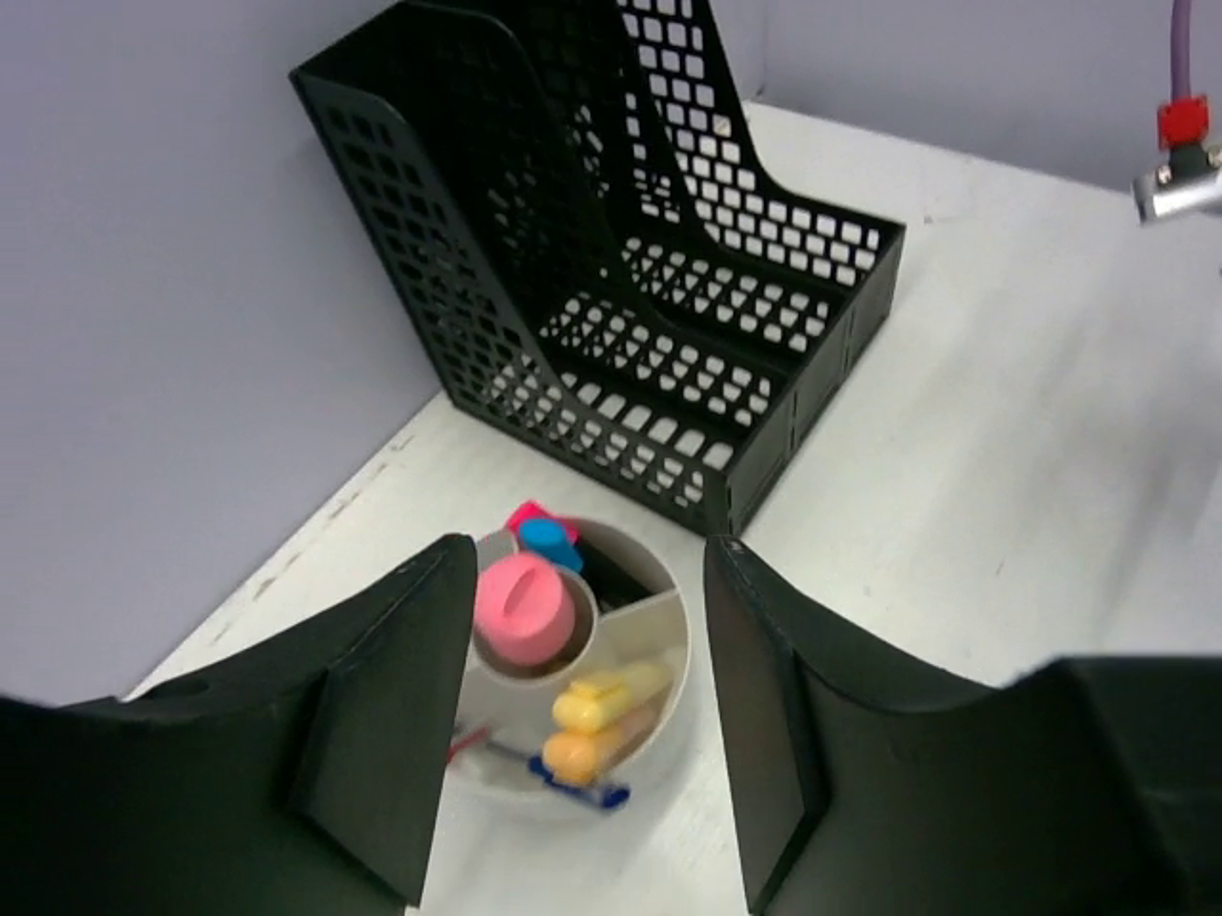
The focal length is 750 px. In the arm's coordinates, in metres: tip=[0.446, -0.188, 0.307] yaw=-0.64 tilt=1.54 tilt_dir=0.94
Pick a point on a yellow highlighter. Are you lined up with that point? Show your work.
Yellow highlighter: at (596, 697)
Going straight down, the gripper lands at: (691, 853)
Gap right in the image ≈ -0.029 m
Gap up in the image ≈ 0.038 m
Image right, in the arm's axes = (cos(yaw), sin(yaw)) = (cos(-0.64), sin(-0.64)) = (0.802, -0.597)
Image up, in the arm's axes = (-sin(yaw), cos(yaw)) = (0.597, 0.802)
Move = gap right · image right + gap up · image up = -0.029 · (0.802, -0.597) + 0.038 · (0.597, 0.802) = (-0.001, 0.048) m
Target = tip + move = (0.446, -0.188) + (-0.001, 0.048) = (0.445, -0.140) m
Distance to move = √((-0.001)² + 0.048²) = 0.048 m
Lined up (within 0.02 m)? 0.048 ≥ 0.02, so no
